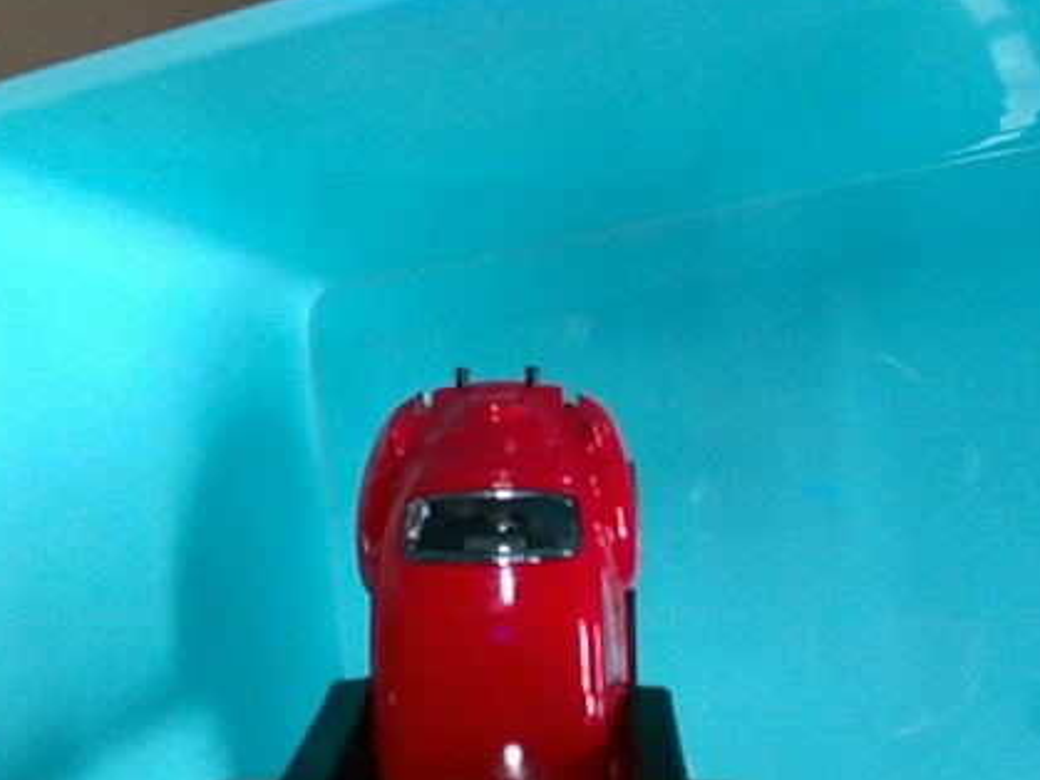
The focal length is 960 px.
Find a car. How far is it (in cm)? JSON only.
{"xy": [500, 485], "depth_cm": 14.0}
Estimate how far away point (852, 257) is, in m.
0.201
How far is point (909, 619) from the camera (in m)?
0.194
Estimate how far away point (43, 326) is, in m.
0.152
